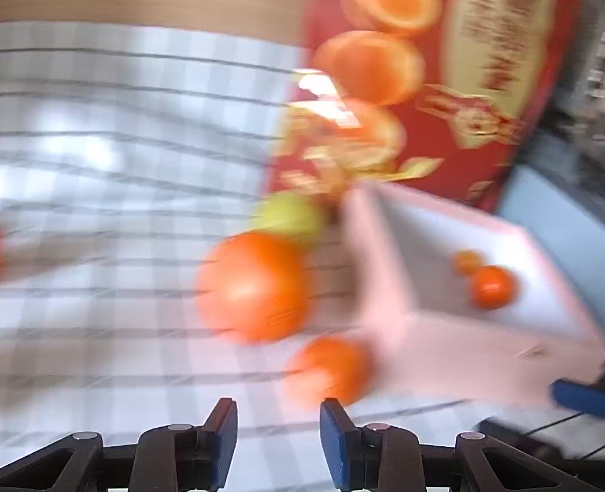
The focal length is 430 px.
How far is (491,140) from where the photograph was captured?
399 millimetres

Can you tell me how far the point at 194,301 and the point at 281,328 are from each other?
0.267 ft

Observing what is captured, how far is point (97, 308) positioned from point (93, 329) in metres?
0.019

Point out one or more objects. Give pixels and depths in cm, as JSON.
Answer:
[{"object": "mandarin", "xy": [493, 286], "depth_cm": 37.9}, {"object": "yellow-green fruit", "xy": [290, 217], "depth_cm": 33.7}, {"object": "red snack bag", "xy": [437, 66], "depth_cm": 36.0}, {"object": "smaller orange fruit", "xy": [469, 261], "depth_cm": 42.7}, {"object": "pink box", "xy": [478, 350], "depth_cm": 25.1}]

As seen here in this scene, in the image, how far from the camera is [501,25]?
0.345m

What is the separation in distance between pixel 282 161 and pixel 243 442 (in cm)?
29.0

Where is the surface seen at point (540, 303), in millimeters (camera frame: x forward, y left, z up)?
(378, -235, -49)

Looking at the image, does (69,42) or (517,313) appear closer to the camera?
(69,42)

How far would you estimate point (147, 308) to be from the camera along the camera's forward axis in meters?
0.277

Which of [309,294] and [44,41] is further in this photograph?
[44,41]

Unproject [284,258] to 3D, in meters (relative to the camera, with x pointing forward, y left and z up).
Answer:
(0.250, 0.010, -0.007)

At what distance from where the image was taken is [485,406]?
0.283m

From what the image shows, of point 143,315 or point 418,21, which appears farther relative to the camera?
point 418,21

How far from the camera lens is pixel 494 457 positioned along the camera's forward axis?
0.266 ft

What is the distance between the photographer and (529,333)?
25.4 cm

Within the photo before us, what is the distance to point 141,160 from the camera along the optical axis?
0.366 metres

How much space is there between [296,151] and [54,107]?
23.4cm

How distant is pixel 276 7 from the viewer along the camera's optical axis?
0.396 m
